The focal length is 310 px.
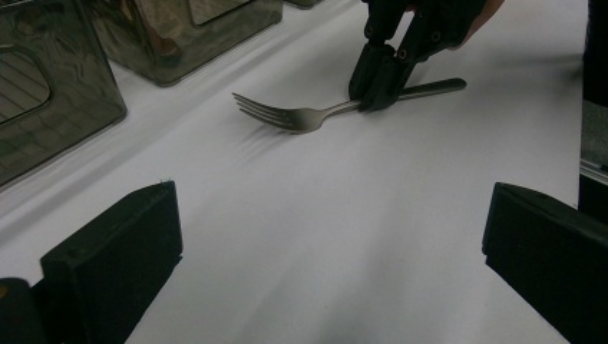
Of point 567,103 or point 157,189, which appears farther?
point 567,103

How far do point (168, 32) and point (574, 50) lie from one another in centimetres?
38.1

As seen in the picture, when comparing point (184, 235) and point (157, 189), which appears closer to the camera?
point (157, 189)

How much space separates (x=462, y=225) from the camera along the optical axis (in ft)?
0.548

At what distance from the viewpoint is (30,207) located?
0.505 feet

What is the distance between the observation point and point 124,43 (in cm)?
21.1

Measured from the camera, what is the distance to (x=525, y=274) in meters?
0.073

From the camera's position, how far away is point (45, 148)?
0.543 feet

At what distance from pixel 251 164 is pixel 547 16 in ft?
1.348

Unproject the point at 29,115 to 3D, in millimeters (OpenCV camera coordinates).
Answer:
(-135, -28, 152)

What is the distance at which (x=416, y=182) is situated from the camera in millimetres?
185

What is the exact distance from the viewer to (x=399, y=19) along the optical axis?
0.662ft

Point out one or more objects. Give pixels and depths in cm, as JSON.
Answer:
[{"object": "fork", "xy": [287, 115], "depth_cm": 20.7}]

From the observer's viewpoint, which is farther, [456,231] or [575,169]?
[575,169]

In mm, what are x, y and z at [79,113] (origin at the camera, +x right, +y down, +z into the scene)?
(-125, -32, 173)

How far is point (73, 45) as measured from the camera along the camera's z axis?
155 mm

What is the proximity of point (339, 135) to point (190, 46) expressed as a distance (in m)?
0.124

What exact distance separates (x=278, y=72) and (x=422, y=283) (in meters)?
0.183
